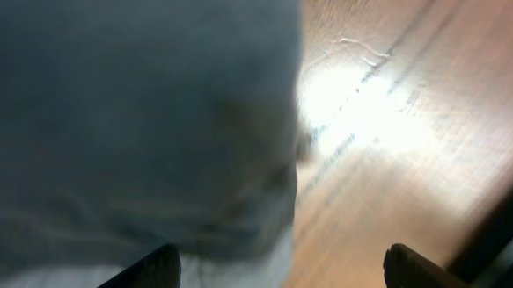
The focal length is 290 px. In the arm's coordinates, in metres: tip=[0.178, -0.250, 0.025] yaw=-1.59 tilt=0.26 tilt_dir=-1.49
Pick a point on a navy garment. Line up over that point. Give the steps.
Navy garment: pixel (147, 95)
Going straight down, the gripper lands at: (260, 201)
Error right in the picture ≈ -0.038 m
Error up in the picture ≈ 0.049 m
Picture right, in the arm's axes = (cos(yaw), sin(yaw)) = (cos(-1.59), sin(-1.59)) = (-0.019, -1.000)
Picture up, in the arm's axes = (-sin(yaw), cos(yaw)) = (1.000, -0.019)
Move = error right × picture right + error up × picture up = -0.038 × (-0.019, -1.000) + 0.049 × (1.000, -0.019) = (0.050, 0.037) m
Goal = tip + move = (0.178, -0.250) + (0.050, 0.037) = (0.228, -0.213) m
Length of the move = √(0.050² + 0.037²) = 0.062 m
Lined up to begin with (within 0.02 m)? 0.062 ≥ 0.02, so no
